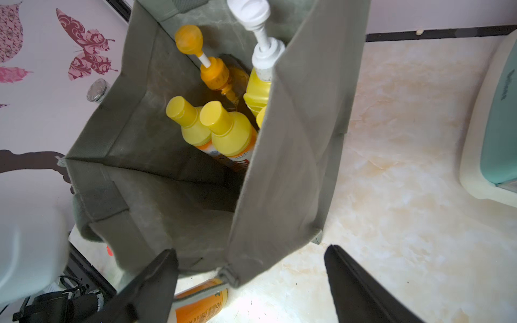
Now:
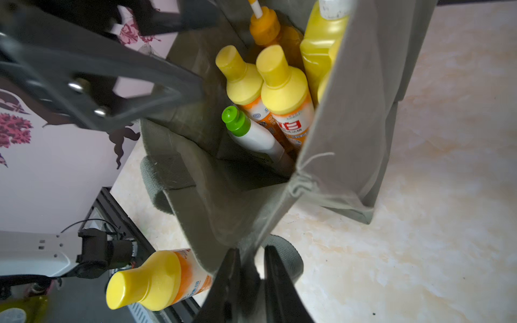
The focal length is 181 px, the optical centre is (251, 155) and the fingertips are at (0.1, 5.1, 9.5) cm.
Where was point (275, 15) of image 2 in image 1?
[222, 65]
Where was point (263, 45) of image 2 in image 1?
[214, 90]
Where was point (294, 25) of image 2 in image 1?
[244, 68]
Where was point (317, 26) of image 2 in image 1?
[255, 85]
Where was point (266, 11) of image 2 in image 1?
[213, 62]
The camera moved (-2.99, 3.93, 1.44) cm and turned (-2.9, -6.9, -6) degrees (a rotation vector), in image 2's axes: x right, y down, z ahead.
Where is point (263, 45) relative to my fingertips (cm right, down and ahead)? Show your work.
In image 1: (214, 90)
Lens distortion: small, but non-square pixels can throw off triangulation
Estimated depth ≈ 23.5 cm
Right of the camera ≈ 1.5 cm
Down from the camera ≈ -13.3 cm
Offset = (right, down, depth) − fingertips = (1.5, -13.3, 23.5) − (0.1, 5.1, 9.5) = (1.4, -18.4, 14.0) cm
Would closing now pinch that exact spot? no
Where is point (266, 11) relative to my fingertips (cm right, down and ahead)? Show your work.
In image 1: (213, 62)
Lens distortion: small, but non-square pixels can throw off triangulation
Estimated depth ≈ 21.1 cm
Right of the camera ≈ 1.7 cm
Down from the camera ≈ -15.6 cm
Offset = (right, down, depth) − fingertips = (1.7, -15.6, 21.1) − (0.1, 5.1, 9.5) = (1.6, -20.7, 11.6) cm
Would closing now pinch that exact spot? no
